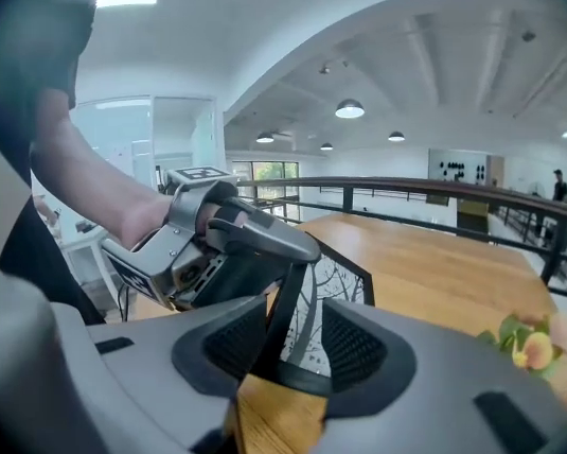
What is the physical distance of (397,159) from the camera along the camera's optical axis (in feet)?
14.233

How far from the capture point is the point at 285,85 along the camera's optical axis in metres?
2.936

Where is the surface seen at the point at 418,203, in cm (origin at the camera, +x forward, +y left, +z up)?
(411.0, -428.4, 73.6)

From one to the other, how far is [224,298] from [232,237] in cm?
5.7

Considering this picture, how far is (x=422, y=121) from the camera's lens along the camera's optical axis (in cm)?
317.0

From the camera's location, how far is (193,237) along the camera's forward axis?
125mm

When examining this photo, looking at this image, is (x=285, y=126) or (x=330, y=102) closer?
(x=330, y=102)

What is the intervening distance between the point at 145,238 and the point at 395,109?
5.904m

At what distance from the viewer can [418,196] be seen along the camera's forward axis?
4.170 meters

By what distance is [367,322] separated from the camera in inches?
2.41

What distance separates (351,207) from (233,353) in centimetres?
110.5

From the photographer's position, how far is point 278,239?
0.139 meters

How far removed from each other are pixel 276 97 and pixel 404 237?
4480 mm

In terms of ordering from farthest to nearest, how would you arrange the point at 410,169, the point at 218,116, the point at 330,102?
the point at 410,169
the point at 330,102
the point at 218,116

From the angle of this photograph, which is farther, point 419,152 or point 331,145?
point 331,145

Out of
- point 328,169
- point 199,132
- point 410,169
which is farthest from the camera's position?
point 328,169

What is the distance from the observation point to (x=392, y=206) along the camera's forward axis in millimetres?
4746

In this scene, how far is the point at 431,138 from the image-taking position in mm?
3245

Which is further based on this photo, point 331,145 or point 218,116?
point 331,145

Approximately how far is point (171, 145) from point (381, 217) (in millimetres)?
3612

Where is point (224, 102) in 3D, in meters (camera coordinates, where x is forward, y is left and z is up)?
(2.069, 0.967, 1.956)

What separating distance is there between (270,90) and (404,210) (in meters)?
5.251

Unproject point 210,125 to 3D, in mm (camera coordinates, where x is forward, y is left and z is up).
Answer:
(2164, 1177, 1586)
